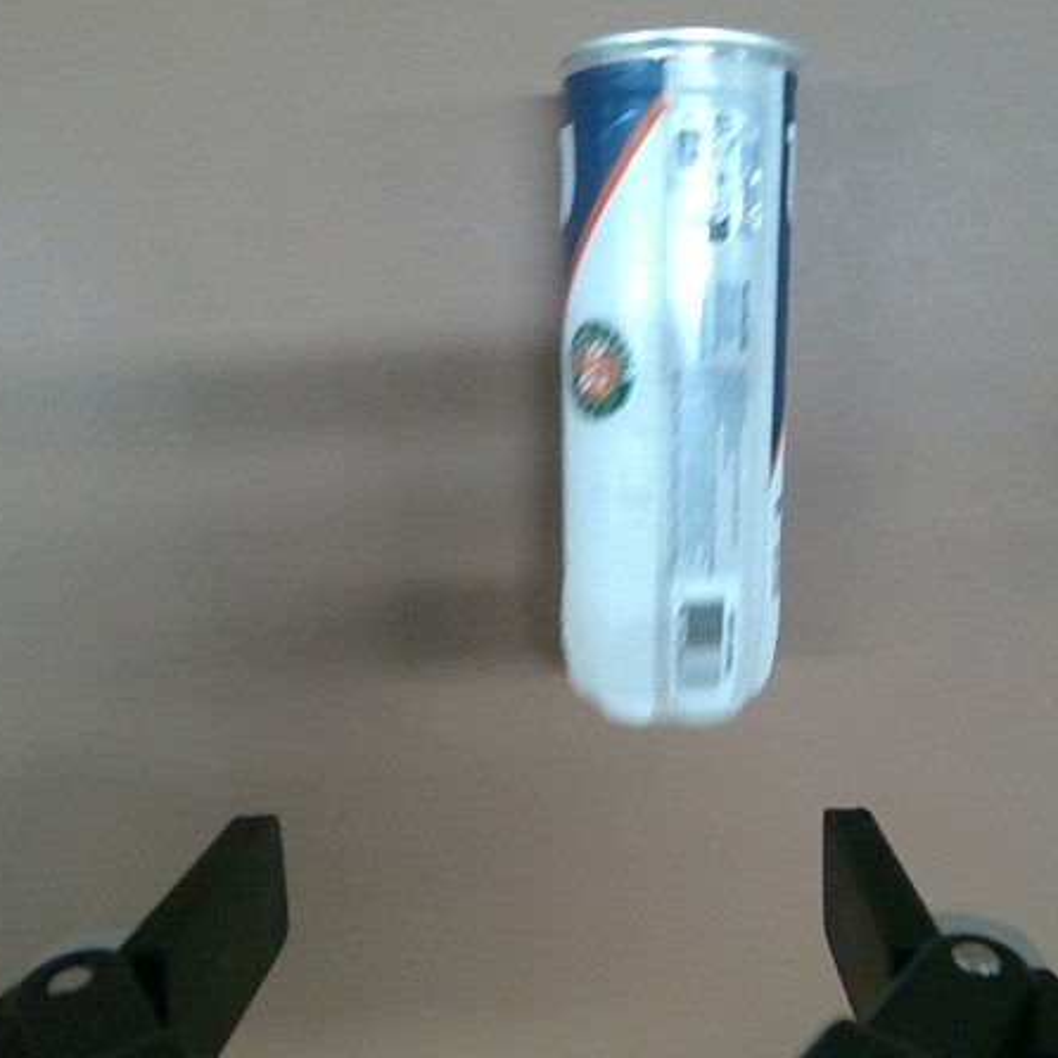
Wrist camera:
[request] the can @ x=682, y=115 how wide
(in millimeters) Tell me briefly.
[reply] Measured across, the can @ x=682, y=115 comes to 68 mm.
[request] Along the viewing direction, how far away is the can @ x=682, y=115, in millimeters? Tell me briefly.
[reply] Along the camera's viewing axis, the can @ x=682, y=115 is 256 mm out.
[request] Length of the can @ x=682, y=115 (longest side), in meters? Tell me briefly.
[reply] The actual length of the can @ x=682, y=115 is close to 0.207 m.
